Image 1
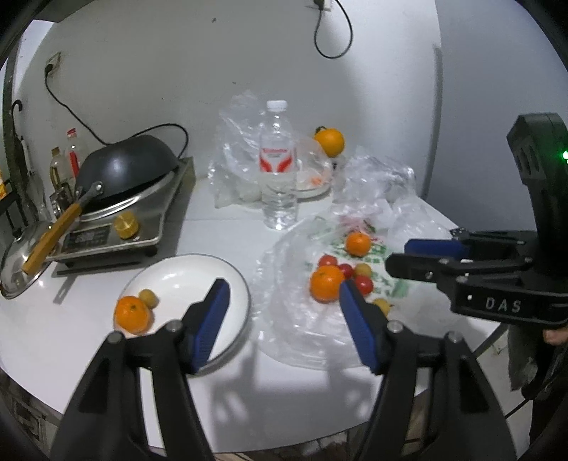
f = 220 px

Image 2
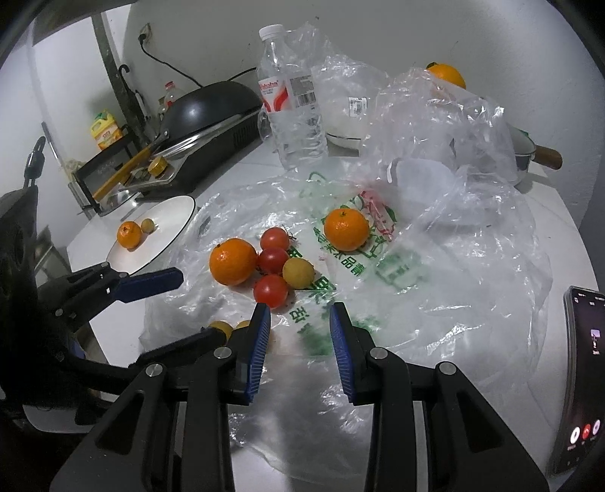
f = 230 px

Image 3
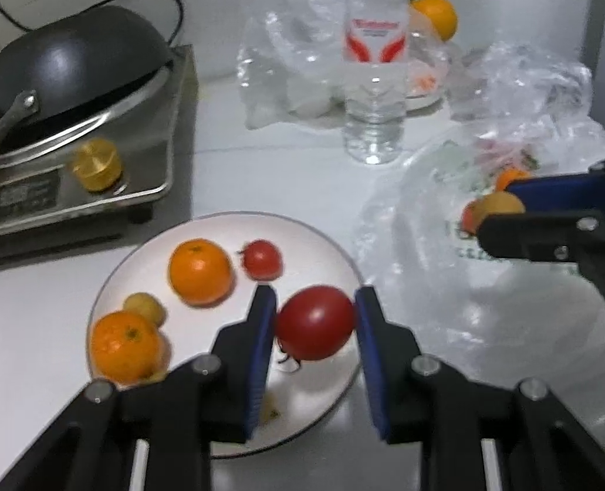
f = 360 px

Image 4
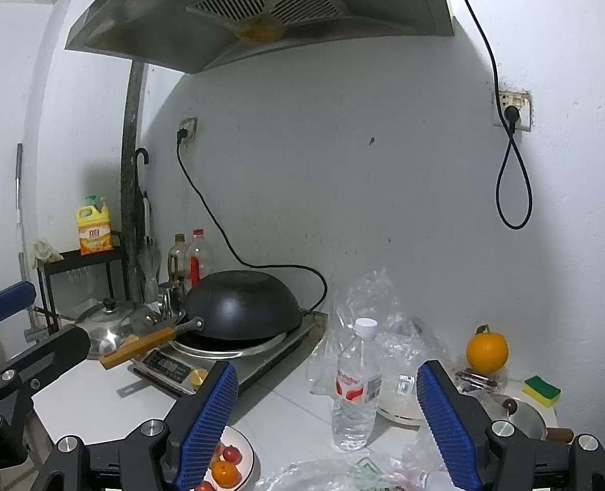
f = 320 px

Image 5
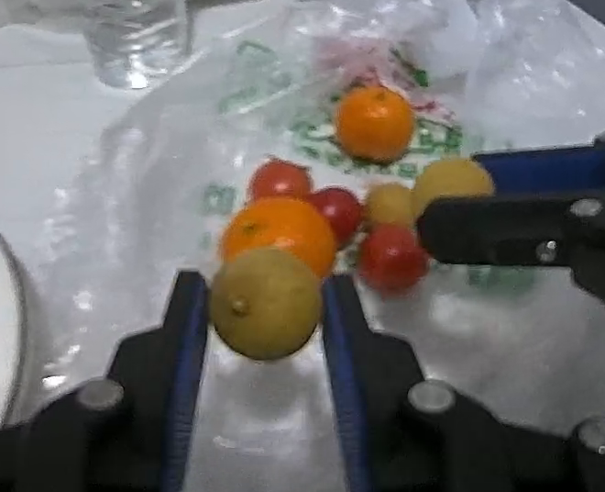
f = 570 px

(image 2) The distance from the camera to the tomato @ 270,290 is 17.4 centimeters.
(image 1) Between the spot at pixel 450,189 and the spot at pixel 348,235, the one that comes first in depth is the spot at pixel 348,235.
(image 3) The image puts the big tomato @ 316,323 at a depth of 11.3 centimeters.
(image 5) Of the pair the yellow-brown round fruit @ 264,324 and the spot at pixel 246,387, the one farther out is the spot at pixel 246,387.
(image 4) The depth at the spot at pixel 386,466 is 35.2 centimeters.
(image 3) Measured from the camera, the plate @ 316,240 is 24.9 centimeters away.
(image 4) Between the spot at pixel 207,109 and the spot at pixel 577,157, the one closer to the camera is the spot at pixel 577,157.
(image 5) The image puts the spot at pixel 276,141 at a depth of 28.7 centimeters.
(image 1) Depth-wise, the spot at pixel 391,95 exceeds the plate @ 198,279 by 35.3 centimeters.
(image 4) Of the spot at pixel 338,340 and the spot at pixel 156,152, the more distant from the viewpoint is the spot at pixel 156,152.
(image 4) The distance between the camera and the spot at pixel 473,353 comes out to 56.1 centimeters.
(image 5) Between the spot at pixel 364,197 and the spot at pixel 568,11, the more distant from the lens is the spot at pixel 568,11.
